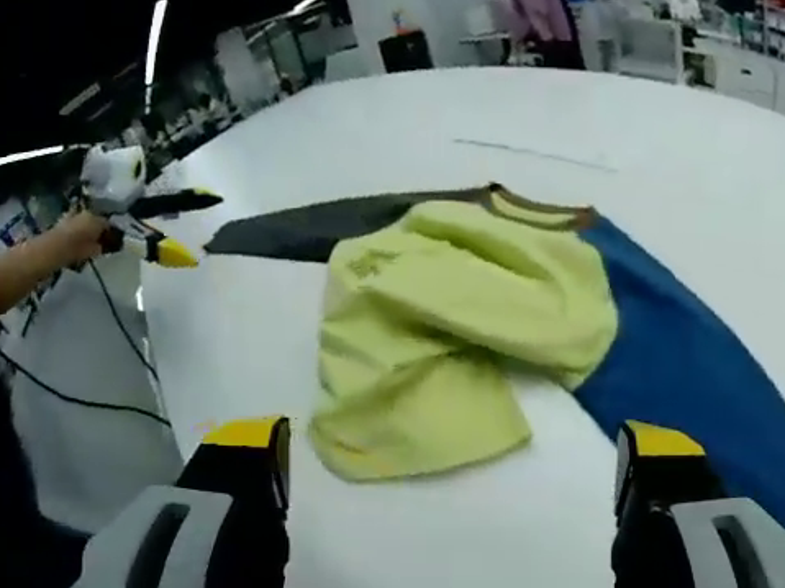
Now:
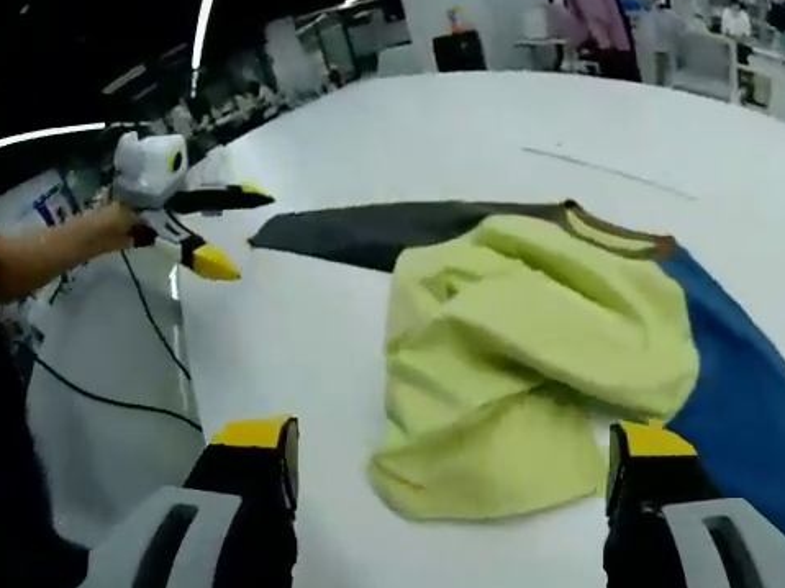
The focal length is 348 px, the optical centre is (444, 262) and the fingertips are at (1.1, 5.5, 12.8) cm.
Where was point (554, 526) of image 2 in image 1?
[482, 480]
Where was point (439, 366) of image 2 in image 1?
[361, 335]
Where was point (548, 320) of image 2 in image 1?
[465, 290]
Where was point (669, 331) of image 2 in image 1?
[586, 293]
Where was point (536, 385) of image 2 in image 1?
[456, 349]
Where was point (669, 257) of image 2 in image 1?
[589, 227]
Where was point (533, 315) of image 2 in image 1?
[450, 286]
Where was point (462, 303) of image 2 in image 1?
[380, 279]
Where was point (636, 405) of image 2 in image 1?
[555, 362]
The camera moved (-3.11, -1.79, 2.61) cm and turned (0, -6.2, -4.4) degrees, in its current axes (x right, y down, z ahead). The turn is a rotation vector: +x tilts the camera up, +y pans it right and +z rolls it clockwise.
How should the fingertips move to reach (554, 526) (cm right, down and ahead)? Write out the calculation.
Match in image 1: (482, 480)
Lens distortion: too large to triangulate
Depth ≈ 14.9 cm
Right of the camera ≈ 6.3 cm
Down from the camera ≈ 15.1 cm
From the fingertips = (right, down, depth) - fingertips = (6.3, 15.1, 14.9) - (1.1, 5.5, 12.8) = (5.2, 9.6, 2.1) cm
Between the fingers? no
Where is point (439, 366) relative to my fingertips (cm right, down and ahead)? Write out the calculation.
Match in image 1: (361, 335)
Lens distortion: small
Without the rotation = (361, 335) rotated by (0, 6.2, 4.4) degrees = (395, 328)
Parallax in x = 395 - 439 = -44 px
Pixels from centre = 395 - 444 = -49 px
Depth = (focal length · move right - pixels from centre · move ahead) / parallax = (348 · (-3.11) - (-49) · 2.61) / (-44) = (-1082.28 - (-127.89)) / (-44) = -954.39 / (-44) = 21.7 cm
Right of the camera ≈ -0.3 cm
Down from the camera ≈ 6.7 cm
From the fingertips = (right, down, depth) - fingertips = (-0.3, 6.7, 21.7) - (1.1, 5.5, 12.8) = (-1.4, 1.2, 8.9) cm
Between the fingers? no
